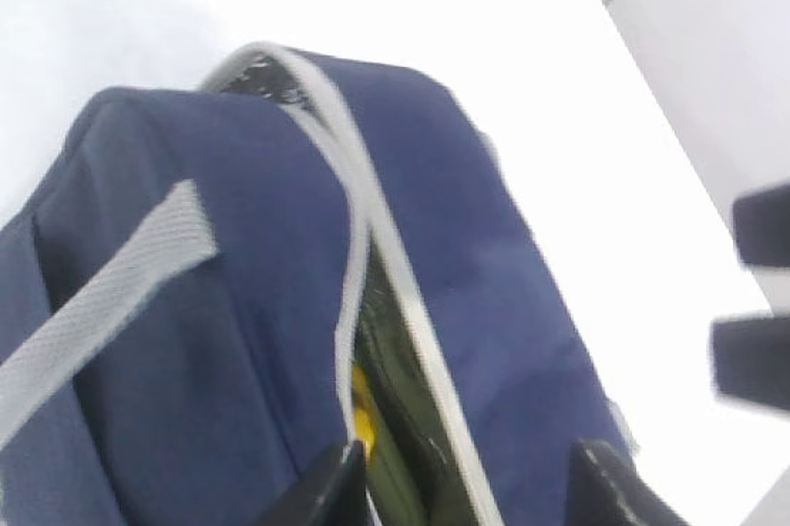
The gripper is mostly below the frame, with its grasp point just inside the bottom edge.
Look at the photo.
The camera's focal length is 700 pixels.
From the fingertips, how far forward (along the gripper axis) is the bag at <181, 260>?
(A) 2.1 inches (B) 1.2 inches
(A)
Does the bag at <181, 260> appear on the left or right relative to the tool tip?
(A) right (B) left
(B)
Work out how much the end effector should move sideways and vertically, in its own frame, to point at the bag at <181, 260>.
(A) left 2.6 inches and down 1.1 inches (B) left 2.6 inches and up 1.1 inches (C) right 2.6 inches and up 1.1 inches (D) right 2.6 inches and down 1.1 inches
(B)
